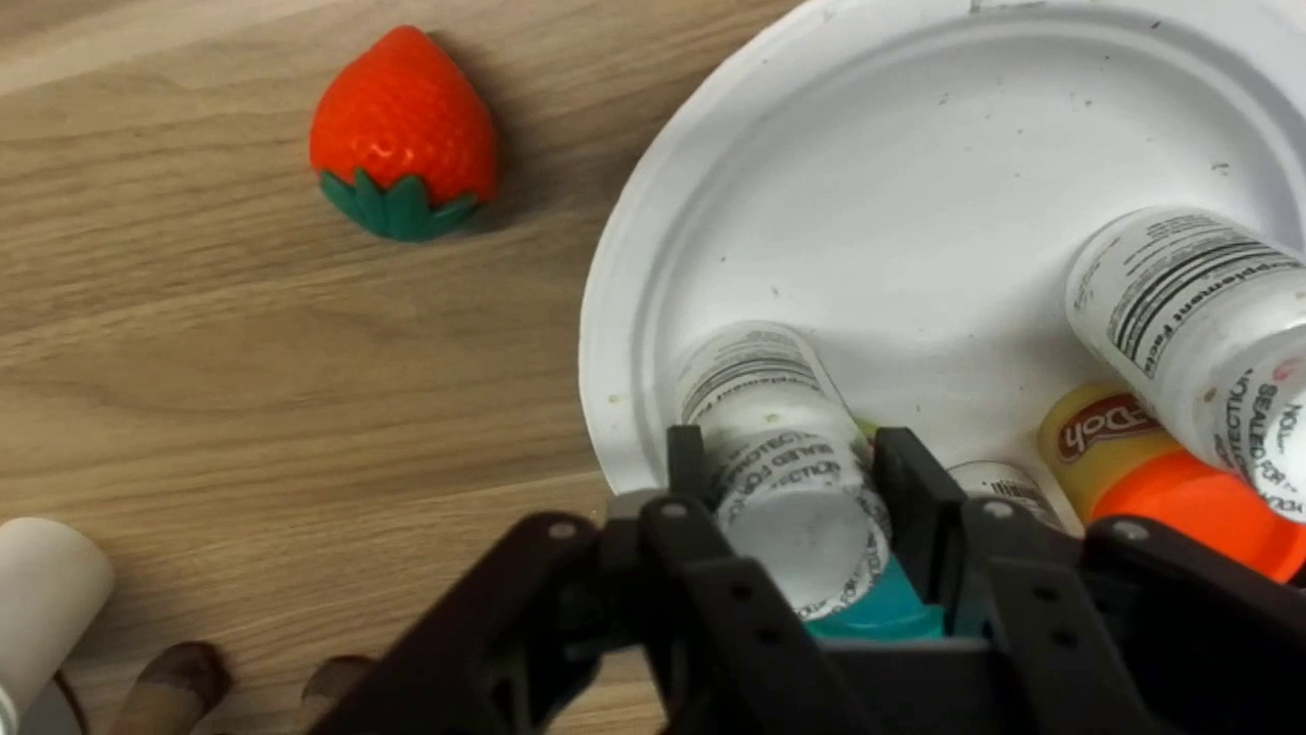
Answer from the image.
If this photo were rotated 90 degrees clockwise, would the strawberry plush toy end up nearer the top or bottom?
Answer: Top
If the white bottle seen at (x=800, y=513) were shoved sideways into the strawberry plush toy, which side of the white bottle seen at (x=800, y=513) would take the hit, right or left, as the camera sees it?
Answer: Left
